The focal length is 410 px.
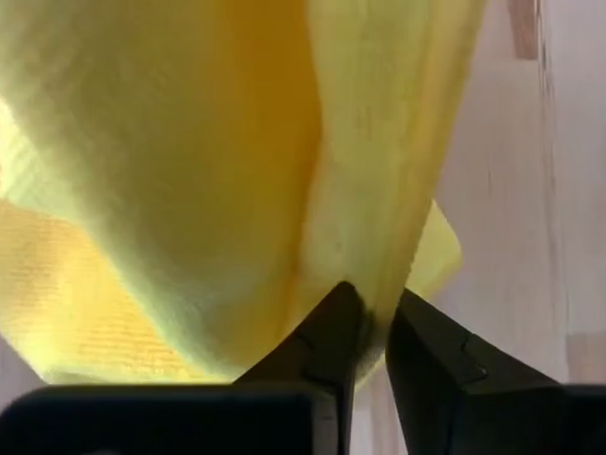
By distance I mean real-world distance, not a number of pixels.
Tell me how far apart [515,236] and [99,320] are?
16.8cm

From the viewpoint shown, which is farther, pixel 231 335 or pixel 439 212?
pixel 439 212

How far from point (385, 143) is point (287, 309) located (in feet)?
0.22

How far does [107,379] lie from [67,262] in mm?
43

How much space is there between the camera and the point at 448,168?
169mm

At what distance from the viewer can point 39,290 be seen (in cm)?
14.4

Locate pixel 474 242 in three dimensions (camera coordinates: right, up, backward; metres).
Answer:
(0.074, -0.006, -0.170)

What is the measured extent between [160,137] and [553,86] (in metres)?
0.17

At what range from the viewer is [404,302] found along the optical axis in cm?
8.9

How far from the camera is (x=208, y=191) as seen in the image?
0.12 metres

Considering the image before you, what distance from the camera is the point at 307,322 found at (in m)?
0.08

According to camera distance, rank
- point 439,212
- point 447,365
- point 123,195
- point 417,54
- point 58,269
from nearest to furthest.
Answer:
point 447,365
point 417,54
point 123,195
point 58,269
point 439,212

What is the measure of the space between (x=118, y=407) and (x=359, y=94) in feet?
0.27

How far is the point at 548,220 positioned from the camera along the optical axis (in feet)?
0.57

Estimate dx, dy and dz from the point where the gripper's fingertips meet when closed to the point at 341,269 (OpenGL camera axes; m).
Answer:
(-0.009, 0.009, -0.002)

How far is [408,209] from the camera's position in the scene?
0.303 feet

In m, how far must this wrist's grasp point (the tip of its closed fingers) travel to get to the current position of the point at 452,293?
0.07

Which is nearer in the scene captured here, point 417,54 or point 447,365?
point 447,365

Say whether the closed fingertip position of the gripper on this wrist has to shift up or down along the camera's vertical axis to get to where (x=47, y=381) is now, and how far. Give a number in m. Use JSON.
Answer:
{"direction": "down", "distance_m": 0.031}

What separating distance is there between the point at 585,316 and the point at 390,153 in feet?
0.49

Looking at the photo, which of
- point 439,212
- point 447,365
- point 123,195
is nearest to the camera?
point 447,365

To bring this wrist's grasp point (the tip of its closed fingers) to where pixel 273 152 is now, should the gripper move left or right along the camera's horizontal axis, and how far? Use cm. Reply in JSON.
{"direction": "left", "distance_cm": 2.9}

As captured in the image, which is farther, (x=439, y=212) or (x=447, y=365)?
(x=439, y=212)

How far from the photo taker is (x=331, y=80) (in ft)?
0.34

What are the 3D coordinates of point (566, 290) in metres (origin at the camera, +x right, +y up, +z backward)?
(0.120, -0.028, -0.175)

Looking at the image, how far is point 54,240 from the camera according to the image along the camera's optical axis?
147 mm

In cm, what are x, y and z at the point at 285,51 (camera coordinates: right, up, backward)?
(-0.6, 6.1, -14.2)
